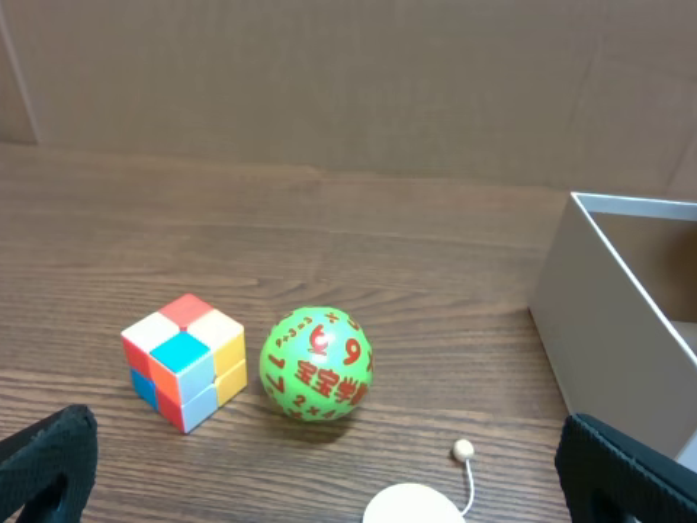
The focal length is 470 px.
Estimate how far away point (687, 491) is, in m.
0.064
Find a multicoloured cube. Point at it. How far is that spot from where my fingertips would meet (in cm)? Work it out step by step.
Where the fingertips would meet: pixel (326, 430), depth: about 9.5 cm
Multicoloured cube: pixel (186, 342), depth: about 26.1 cm
Ahead = object depth - fingertip depth = 26.1 - 9.5 = 16.6 cm
Right of the fingertips: about -7.9 cm
Down from the fingertips: about 1.0 cm
Total distance = sqrt(ahead^2 + right^2 + down^2) = sqrt(16.6^2 + (-7.9)^2 + 1.0^2) = 18.4 cm
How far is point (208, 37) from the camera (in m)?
0.521
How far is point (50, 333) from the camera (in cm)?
33.2
